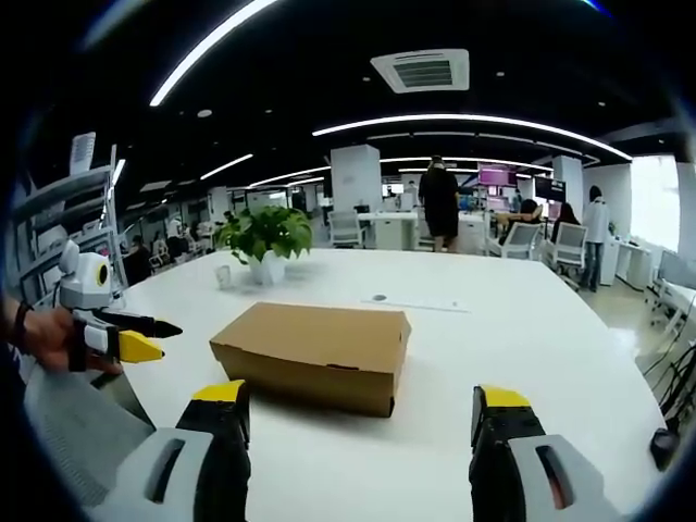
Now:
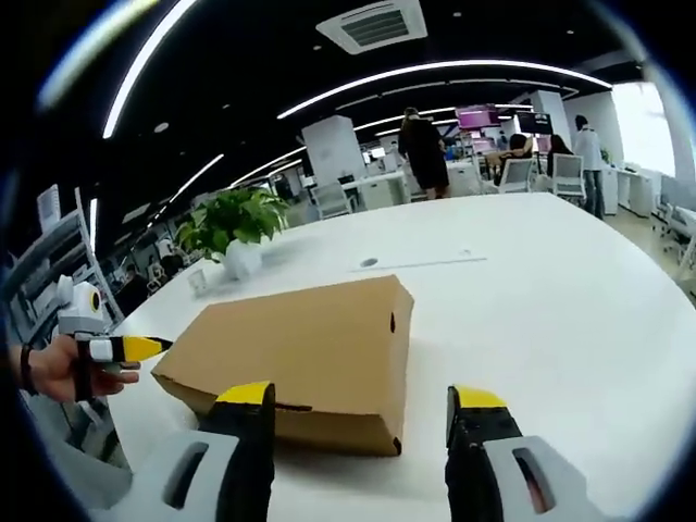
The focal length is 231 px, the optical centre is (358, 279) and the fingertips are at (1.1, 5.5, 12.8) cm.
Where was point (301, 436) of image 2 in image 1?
[322, 390]
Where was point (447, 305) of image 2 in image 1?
[436, 339]
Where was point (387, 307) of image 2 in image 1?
[397, 328]
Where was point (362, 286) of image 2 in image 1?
[377, 315]
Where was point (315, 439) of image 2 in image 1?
[332, 394]
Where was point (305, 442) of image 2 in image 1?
[320, 397]
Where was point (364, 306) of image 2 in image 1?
[379, 326]
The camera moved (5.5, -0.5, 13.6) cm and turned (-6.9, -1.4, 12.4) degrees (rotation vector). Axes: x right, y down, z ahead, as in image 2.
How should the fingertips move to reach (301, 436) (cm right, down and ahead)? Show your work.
Same point in image 1: (322, 390)
Lens distortion: too large to triangulate
Estimated depth: about 14.8 cm
Right of the camera: about -4.5 cm
Down from the camera: about 12.5 cm
Offset = (right, down, depth) - fingertips = (-4.5, 12.5, 14.8) - (1.1, 5.5, 12.8) = (-5.6, 7.0, 2.0) cm
Between the fingers? no
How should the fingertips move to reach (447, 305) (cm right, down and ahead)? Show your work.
Same point in image 1: (436, 339)
Lens distortion: too large to triangulate
Estimated depth: about 31.0 cm
Right of the camera: about 12.7 cm
Down from the camera: about 3.7 cm
Offset = (right, down, depth) - fingertips = (12.7, 3.7, 31.0) - (1.1, 5.5, 12.8) = (11.6, -1.8, 18.2) cm
Between the fingers? no
